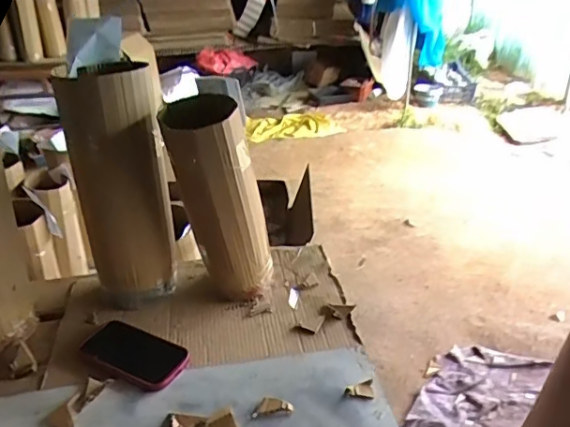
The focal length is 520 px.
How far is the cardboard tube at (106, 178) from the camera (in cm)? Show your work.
Edge pixels: (100, 65), (144, 295)
Actual size ≈ 34.6 cm
Size in pixels = √((144 - 100)² + (295 - 65)²) = 234 px
Distance = focal length · actual size / size in pixels = 520 · 34.6 / 234 = 76.9 cm
